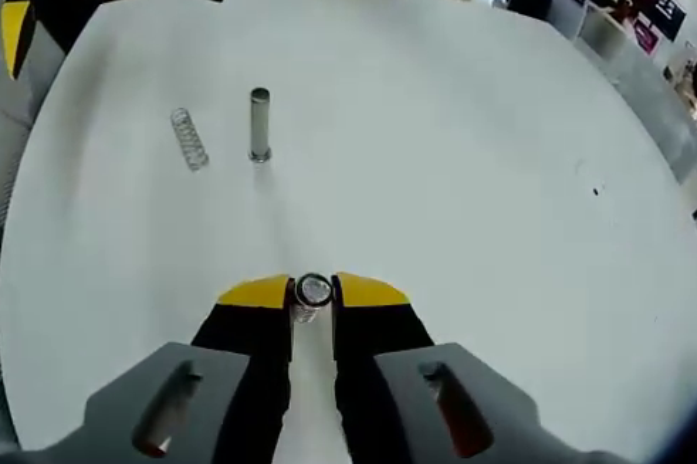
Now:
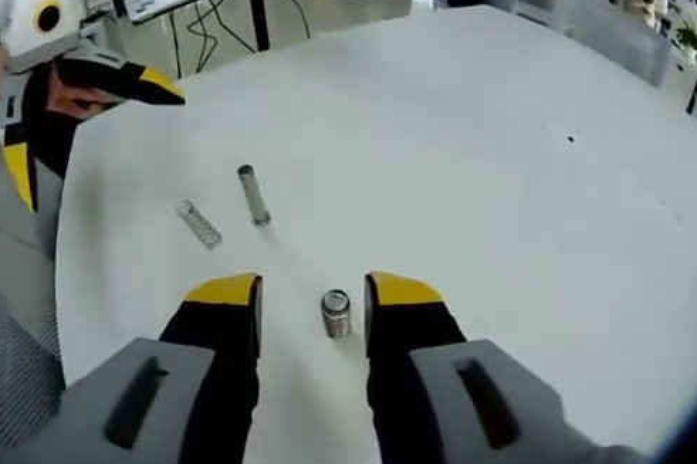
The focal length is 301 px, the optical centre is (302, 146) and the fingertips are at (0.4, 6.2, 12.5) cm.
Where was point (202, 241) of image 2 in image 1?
[186, 159]
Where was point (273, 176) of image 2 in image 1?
[288, 110]
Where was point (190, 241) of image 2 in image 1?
[175, 156]
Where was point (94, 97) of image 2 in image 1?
out of view
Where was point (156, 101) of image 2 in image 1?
out of view
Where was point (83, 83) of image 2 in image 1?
out of view
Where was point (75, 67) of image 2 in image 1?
out of view
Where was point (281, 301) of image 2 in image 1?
[254, 257]
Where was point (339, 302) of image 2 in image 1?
[320, 292]
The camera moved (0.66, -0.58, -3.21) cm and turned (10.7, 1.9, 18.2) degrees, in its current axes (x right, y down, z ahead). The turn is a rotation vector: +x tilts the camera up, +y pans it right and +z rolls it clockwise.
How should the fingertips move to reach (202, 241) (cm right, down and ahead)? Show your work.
Same point in image 1: (186, 159)
Lens distortion: too large to triangulate
Estimated depth ≈ 23.5 cm
Right of the camera ≈ -8.4 cm
Down from the camera ≈ 8.1 cm
Offset = (right, down, depth) − fingertips = (-8.4, 8.1, 23.5) − (0.4, 6.2, 12.5) = (-8.8, 1.9, 11.0) cm
Between the fingers? no
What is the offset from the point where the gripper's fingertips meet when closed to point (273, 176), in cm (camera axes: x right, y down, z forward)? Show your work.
Same point in image 1: (288, 110)
Lens distortion: small
Without the rotation = (288, 110) rotated by (-10.7, -1.9, -18.2) degrees = (277, 173)
Shift in x = 277 − 273 = 4 px, too small to triangulate
Estimated depth ≈ 29.1 cm
Right of the camera = (x − centre x) × depth ÷ focal length = (273 − 302) × 29.1 ÷ 301 = -2.8 cm
Down from the camera = (y − centre y) × depth ÷ focal length = (176 − 146) × 29.1 ÷ 301 = 2.9 cm
Offset = (right, down, depth) − fingertips = (-2.8, 2.9, 29.1) − (0.4, 6.2, 12.5) = (-3.2, -3.3, 16.6) cm
Between the fingers? no
